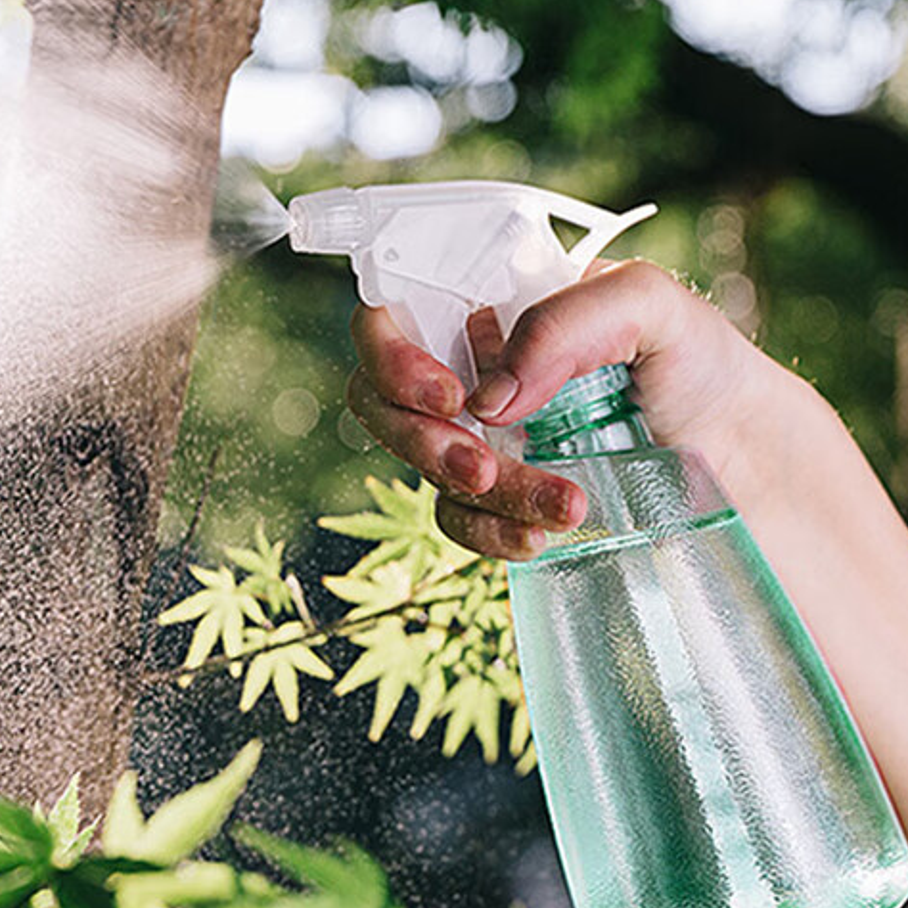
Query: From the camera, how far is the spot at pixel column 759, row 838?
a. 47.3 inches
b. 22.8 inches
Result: b. 22.8 inches
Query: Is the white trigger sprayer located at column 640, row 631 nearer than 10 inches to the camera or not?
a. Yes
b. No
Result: b. No
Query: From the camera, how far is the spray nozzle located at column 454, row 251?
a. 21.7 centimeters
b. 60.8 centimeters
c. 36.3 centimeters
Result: b. 60.8 centimeters
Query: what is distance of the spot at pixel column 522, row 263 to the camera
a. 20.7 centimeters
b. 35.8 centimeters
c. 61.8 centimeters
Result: c. 61.8 centimeters
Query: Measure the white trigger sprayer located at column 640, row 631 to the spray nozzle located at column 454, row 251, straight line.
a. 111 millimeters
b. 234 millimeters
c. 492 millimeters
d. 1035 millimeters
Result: a. 111 millimeters
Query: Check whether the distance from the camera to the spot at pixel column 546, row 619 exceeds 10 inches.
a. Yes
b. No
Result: a. Yes
